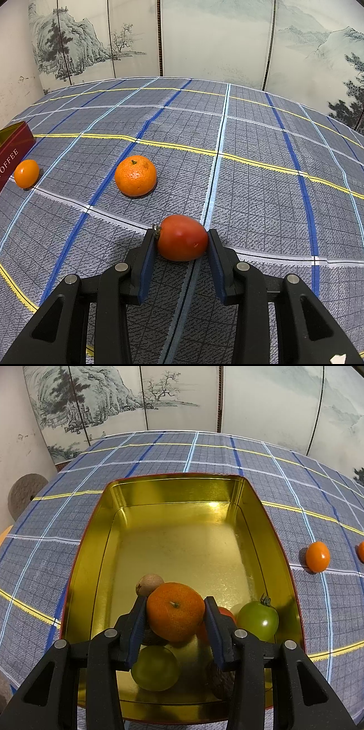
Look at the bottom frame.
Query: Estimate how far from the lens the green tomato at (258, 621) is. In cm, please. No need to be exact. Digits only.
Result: 11
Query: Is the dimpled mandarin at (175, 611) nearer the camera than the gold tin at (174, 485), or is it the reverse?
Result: dimpled mandarin
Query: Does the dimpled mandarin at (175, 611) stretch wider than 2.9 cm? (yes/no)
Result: Yes.
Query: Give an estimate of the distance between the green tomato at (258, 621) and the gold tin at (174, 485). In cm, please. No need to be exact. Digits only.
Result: 18
